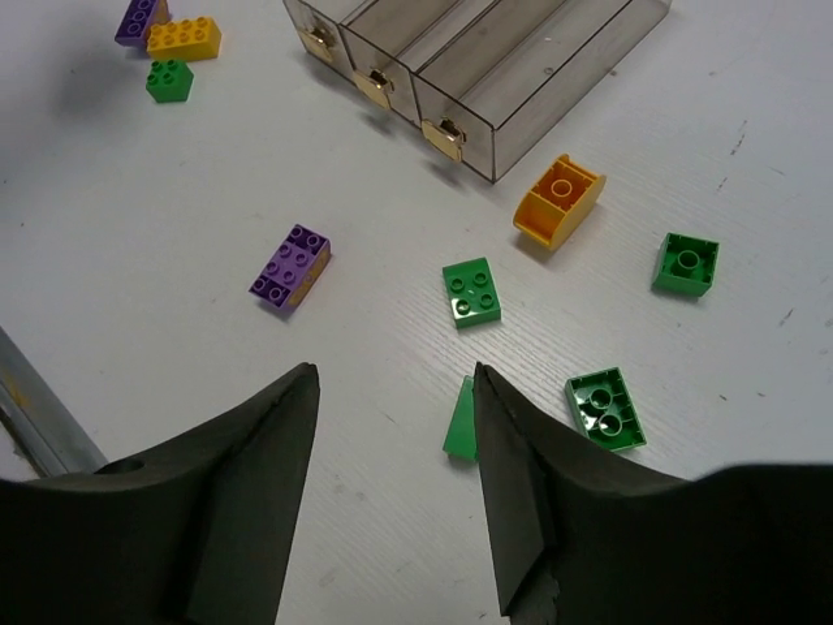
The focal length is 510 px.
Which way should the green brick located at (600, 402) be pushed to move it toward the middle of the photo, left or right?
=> Left.
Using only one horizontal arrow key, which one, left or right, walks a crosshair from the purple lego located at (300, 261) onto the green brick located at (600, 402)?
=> Right.
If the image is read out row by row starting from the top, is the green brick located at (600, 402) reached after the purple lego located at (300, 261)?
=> Yes.
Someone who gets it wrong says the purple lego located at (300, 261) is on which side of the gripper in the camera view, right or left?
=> Right.
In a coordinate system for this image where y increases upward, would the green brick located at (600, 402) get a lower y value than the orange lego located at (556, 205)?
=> Yes.
